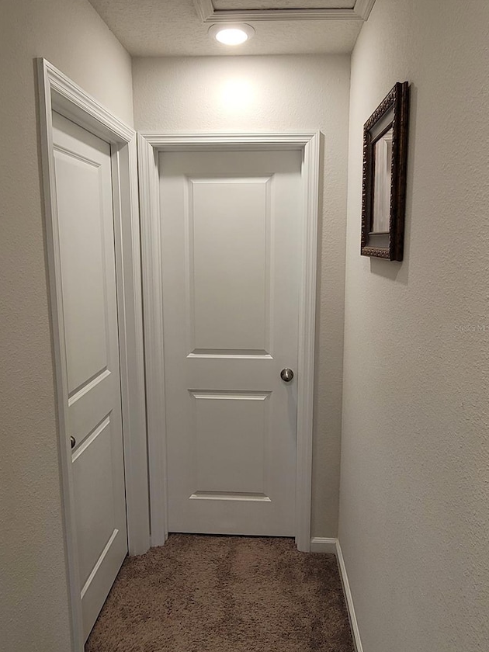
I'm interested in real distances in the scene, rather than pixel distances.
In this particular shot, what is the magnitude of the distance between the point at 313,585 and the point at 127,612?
2.72ft

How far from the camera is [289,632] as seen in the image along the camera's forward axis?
196 centimetres

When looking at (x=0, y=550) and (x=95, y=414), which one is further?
(x=95, y=414)

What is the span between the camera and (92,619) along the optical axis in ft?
6.43

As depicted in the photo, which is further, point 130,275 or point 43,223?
point 130,275

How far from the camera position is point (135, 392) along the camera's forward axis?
229cm

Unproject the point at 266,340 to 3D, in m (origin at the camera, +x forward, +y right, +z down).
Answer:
(2.42, 0.11, 0.07)

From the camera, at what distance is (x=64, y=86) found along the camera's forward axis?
4.80 ft

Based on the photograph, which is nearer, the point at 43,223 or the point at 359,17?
the point at 43,223

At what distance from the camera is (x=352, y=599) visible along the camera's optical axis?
6.41ft

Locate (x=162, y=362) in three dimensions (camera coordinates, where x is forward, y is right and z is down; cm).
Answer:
(244, -41, 19)

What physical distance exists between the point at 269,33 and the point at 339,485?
204cm

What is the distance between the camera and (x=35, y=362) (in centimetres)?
135

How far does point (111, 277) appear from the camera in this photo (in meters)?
2.12

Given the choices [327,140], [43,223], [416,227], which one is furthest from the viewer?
[327,140]

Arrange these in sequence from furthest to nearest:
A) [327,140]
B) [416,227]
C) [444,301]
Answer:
1. [327,140]
2. [416,227]
3. [444,301]

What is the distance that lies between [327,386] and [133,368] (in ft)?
3.03

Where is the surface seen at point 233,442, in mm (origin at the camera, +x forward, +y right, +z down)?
(2523, -59, 605)

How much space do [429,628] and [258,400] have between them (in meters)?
1.53

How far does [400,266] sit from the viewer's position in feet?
4.17

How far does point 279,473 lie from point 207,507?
435 millimetres

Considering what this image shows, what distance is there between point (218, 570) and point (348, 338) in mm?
1277

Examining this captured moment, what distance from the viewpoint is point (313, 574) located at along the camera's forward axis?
229 centimetres
